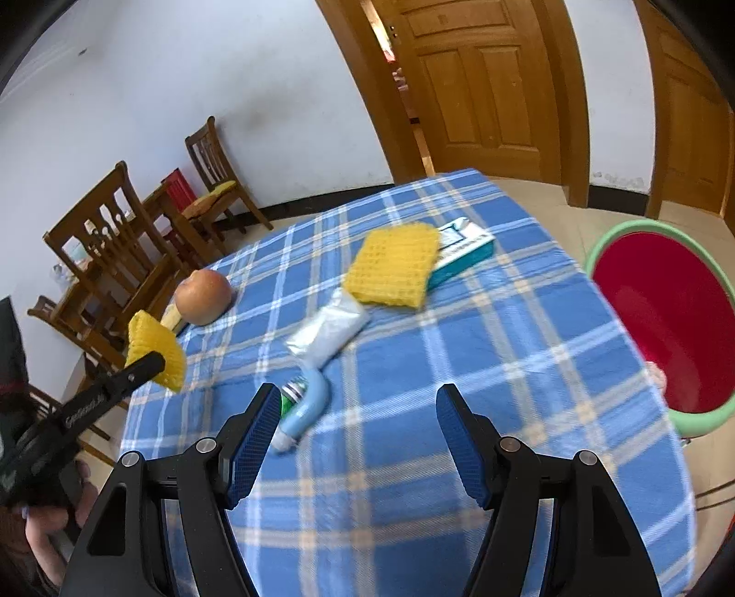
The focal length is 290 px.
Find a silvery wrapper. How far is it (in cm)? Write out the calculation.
Position in the image: (330, 328)
Edge pixels: (298, 359), (356, 301)
Apparent size = sqrt((356 - 298)^2 + (359 - 301)^2) = 82 px
Real size ≈ 6.5 cm
Depth = focal length * real size / apparent size = 290 * 6.5 / 82 = 23.0 cm
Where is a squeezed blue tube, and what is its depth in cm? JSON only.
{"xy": [304, 413], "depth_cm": 18.6}
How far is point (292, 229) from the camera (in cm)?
41.1
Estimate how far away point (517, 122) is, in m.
1.001
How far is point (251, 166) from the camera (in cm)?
156.1
